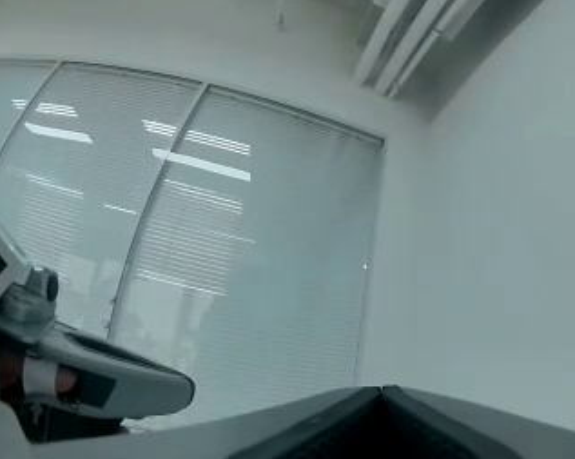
Operator: Estimate how far pixel (178, 245) lies from pixel (256, 69) in the physical scene.
(a) 4 feet
(b) 8 feet
(c) 2 feet
Robot: a
Operator: Given pixel (256, 69) and pixel (265, 352), return the one farther from the camera.
(a) pixel (265, 352)
(b) pixel (256, 69)
Robot: b
Operator: Distance from pixel (374, 236) to pixel (242, 15)?
(a) 4 feet
(b) 10 feet
(c) 6 feet
Robot: c
Operator: Which one is more in the foreground, pixel (178, 245) or pixel (483, 231)?
(a) pixel (483, 231)
(b) pixel (178, 245)
Robot: a
Operator: Report the depth value at pixel (374, 236).
(a) 2 feet
(b) 4 feet
(c) 1 foot
Robot: b
